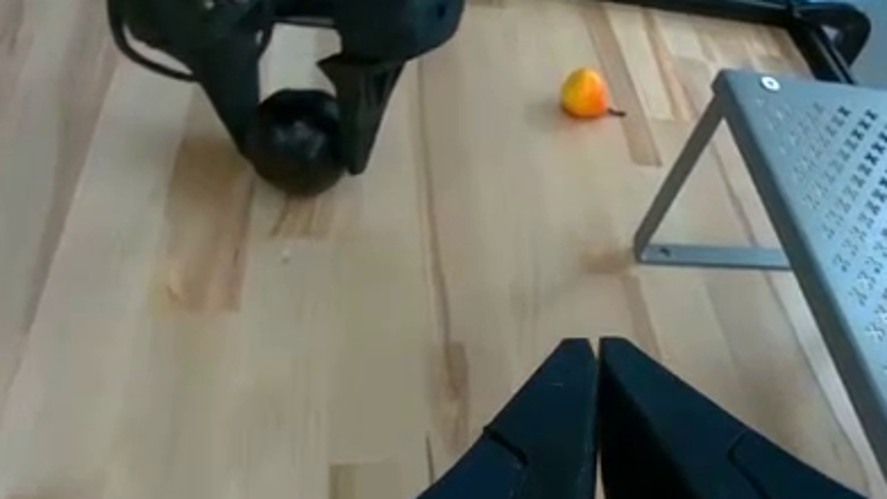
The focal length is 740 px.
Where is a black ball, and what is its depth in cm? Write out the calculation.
Position in the image: (296, 139)
Endpoints: (294, 91), (294, 193)
Size in the image = 193 - 91 = 102 px
True size ≈ 5.4 cm
Depth = focal length · true size / size in the image = 740 · 5.4 / 102 = 39.2 cm
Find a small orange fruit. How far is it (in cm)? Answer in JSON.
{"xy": [581, 94], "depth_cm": 51.1}
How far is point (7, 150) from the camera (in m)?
0.39
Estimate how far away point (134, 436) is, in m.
0.31
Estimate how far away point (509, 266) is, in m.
0.42
